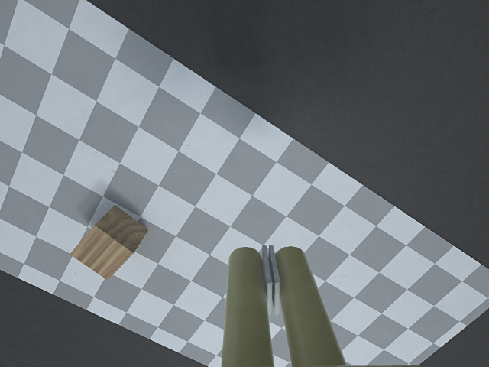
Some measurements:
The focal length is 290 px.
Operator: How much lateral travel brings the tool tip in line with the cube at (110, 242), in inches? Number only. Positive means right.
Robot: -3.9
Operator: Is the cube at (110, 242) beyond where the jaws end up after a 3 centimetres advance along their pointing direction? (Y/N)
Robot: Y
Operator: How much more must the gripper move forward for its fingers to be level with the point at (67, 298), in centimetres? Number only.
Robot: 10.6
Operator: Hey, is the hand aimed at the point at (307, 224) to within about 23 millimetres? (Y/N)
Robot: N
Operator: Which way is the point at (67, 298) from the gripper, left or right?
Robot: left
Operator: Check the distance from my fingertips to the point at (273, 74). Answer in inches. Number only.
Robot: 4.8
